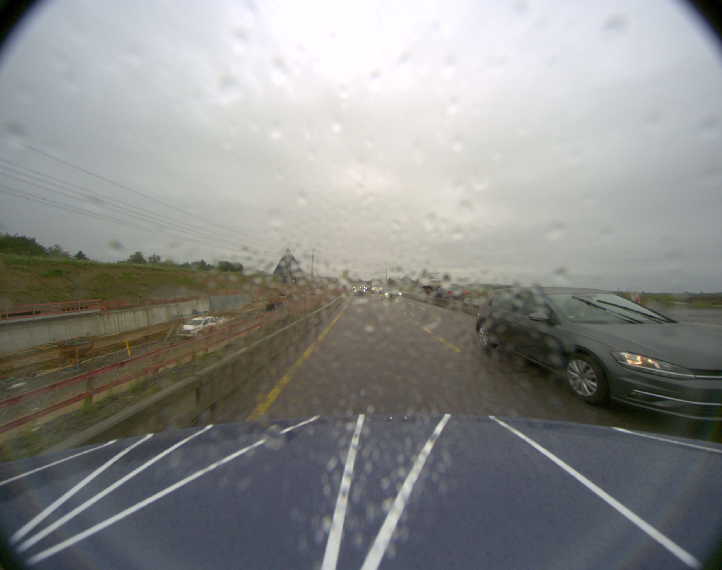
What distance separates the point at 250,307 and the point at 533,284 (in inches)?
1983

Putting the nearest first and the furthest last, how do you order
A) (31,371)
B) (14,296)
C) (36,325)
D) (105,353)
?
(31,371) < (105,353) < (36,325) < (14,296)

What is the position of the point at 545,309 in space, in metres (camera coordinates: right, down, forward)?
(3.87, 0.45, 5.36)

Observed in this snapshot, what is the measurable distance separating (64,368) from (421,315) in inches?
871

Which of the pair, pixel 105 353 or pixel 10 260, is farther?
pixel 10 260

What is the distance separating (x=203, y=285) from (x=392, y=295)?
4636 centimetres

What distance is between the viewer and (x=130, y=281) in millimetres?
38843

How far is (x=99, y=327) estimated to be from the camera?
1117 inches

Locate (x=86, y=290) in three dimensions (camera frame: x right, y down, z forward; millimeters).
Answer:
(-34253, 392, 31428)

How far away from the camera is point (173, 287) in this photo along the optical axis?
4565cm

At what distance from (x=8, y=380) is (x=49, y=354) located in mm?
5517

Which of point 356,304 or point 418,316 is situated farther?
point 356,304

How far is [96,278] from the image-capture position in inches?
1360

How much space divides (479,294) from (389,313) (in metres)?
24.5

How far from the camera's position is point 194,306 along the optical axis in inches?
1740

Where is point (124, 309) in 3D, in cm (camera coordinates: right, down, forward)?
(-3021, 273, 3217)

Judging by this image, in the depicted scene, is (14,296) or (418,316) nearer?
(418,316)

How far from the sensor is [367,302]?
24.2 m

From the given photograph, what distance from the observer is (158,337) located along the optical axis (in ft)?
85.5

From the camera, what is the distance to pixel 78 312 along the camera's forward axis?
85.8 feet

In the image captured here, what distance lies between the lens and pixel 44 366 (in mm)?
17193

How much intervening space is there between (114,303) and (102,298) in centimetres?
297

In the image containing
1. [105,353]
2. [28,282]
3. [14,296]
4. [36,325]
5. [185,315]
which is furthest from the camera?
[185,315]
